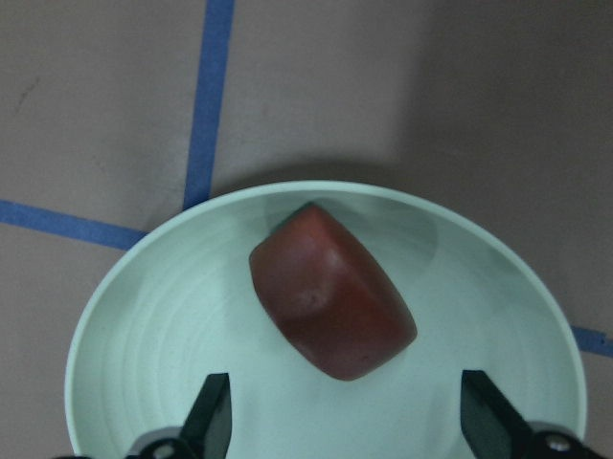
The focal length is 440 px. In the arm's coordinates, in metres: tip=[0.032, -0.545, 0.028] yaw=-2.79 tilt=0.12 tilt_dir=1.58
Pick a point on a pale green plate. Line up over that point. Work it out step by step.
Pale green plate: pixel (175, 316)
Going straight down, the gripper lands at: (341, 348)
Offset right in the picture ≈ -0.069 m
Offset up in the picture ≈ 0.017 m
Picture right, in the arm's axes = (cos(yaw), sin(yaw)) = (cos(-2.79), sin(-2.79)) = (-0.939, -0.344)
Picture up, in the arm's axes = (-sin(yaw), cos(yaw)) = (0.344, -0.939)
Move = offset right × picture right + offset up × picture up = -0.069 × (-0.939, -0.344) + 0.017 × (0.344, -0.939) = (0.071, 0.008) m
Goal = tip + move = (0.032, -0.545) + (0.071, 0.008) = (0.103, -0.537) m
Distance to move = √(0.071² + 0.008²) = 0.071 m
Lined up before moving (within 0.02 m)? 0.071 ≥ 0.02, so no
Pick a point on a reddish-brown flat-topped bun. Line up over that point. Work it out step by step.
Reddish-brown flat-topped bun: pixel (324, 291)
Going straight down, the gripper lands at: (341, 348)
Offset right in the picture ≈ -0.006 m
Offset up in the picture ≈ 0.042 m
Picture right, in the arm's axes = (cos(yaw), sin(yaw)) = (cos(-2.79), sin(-2.79)) = (-0.939, -0.344)
Picture up, in the arm's axes = (-sin(yaw), cos(yaw)) = (0.344, -0.939)
Move = offset right × picture right + offset up × picture up = -0.006 × (-0.939, -0.344) + 0.042 × (0.344, -0.939) = (0.020, -0.037) m
Goal = tip + move = (0.032, -0.545) + (0.020, -0.037) = (0.052, -0.582) m
Distance to move = √(0.020² + (-0.037)²) = 0.042 m
Lined up before moving (within 0.02 m)? 0.042 ≥ 0.02, so no
